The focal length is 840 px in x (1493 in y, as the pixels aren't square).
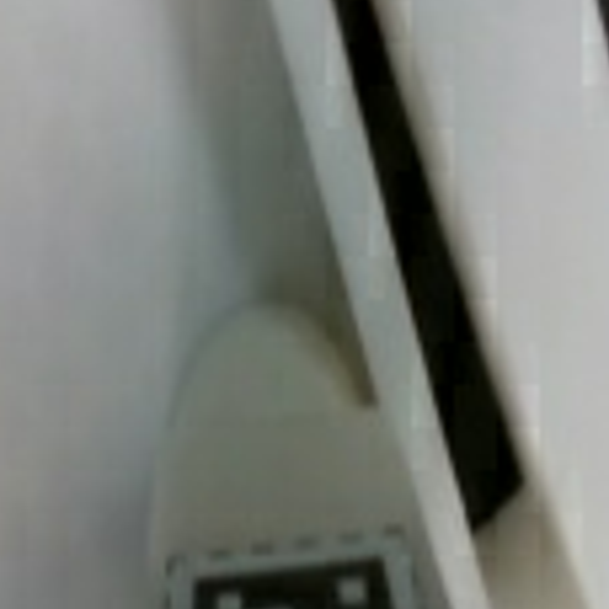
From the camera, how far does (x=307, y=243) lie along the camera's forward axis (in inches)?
5.08

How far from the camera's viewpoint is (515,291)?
110mm

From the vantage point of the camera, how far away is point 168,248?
0.13 metres

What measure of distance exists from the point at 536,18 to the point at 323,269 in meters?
0.04

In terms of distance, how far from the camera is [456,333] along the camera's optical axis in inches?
5.22

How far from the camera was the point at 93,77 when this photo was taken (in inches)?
4.99

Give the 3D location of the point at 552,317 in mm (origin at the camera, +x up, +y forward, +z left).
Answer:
(-1, 112, -32)

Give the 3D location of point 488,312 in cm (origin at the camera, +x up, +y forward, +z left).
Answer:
(-0.1, 11.1, -2.4)

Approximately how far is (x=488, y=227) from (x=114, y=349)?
0.06m

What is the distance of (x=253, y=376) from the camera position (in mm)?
108

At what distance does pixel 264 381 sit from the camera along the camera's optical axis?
0.350 feet

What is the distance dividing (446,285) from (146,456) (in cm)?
5.0

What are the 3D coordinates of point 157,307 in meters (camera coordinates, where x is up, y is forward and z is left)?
(0.000, 0.127, 0.022)

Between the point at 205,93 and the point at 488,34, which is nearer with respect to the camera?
the point at 488,34

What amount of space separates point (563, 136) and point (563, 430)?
22 mm

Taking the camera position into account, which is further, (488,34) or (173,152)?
(173,152)

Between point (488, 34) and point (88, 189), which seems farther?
point (88, 189)

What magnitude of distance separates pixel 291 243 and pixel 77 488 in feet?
0.14

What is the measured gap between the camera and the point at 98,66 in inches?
4.99

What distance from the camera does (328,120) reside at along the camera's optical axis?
4.48 inches
